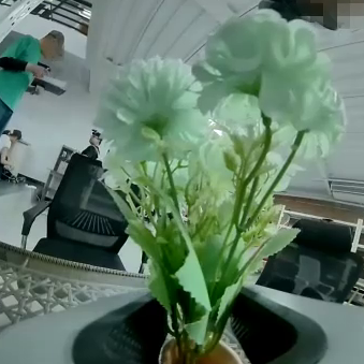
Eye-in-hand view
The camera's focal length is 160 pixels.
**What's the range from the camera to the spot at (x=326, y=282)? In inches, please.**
approximately 19.5 inches

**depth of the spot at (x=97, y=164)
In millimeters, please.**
approximately 979 millimeters

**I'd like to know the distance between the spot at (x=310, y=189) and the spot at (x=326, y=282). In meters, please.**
approximately 4.542 meters

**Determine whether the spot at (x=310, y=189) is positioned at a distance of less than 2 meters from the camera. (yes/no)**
no

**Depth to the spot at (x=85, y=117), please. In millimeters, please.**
approximately 3561 millimeters

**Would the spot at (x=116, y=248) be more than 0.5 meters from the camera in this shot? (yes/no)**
yes

